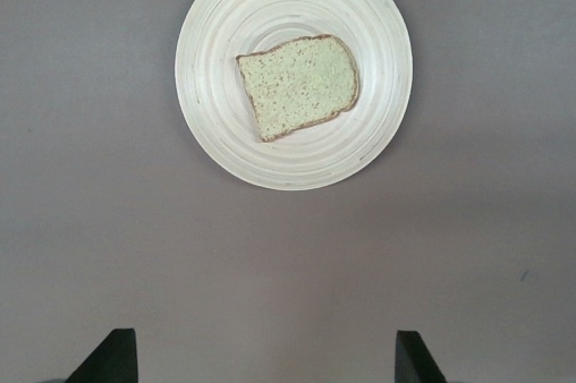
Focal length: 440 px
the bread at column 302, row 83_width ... 0.145 m
